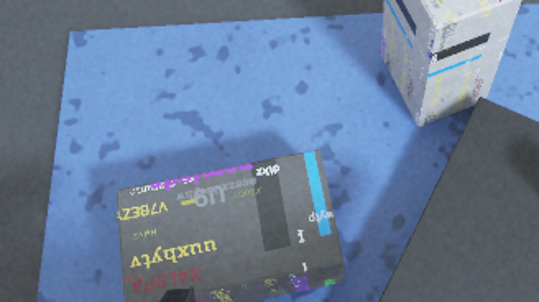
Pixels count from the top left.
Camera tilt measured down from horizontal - 67 degrees
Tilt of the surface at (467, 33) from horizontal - 90 degrees
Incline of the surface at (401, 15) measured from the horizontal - 90 degrees
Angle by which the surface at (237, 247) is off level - 0 degrees
